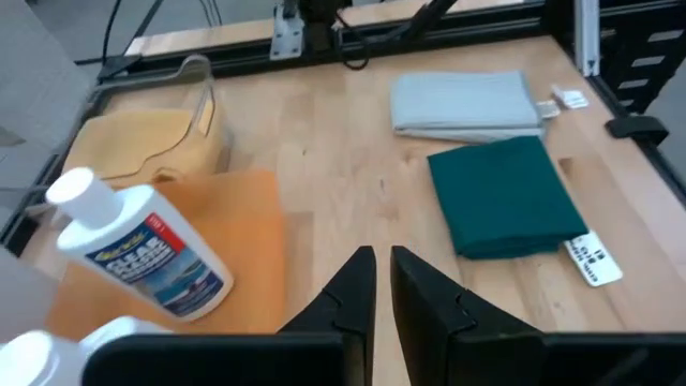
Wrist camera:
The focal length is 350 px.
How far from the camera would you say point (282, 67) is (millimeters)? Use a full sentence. The distance between the lens and point (282, 67) is 549 millimeters.
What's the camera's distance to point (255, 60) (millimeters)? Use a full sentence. From where the picture was taken, point (255, 60) is about 551 millimeters away.
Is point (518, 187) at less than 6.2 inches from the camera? No.
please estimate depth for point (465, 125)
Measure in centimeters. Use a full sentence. Seen from the camera, point (465, 125) lies at a depth of 41 centimeters.
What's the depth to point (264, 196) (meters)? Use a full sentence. The estimated depth of point (264, 196) from the camera is 0.36 meters.
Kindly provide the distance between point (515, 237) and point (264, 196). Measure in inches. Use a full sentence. From point (515, 237) to point (264, 196) it is 10 inches.
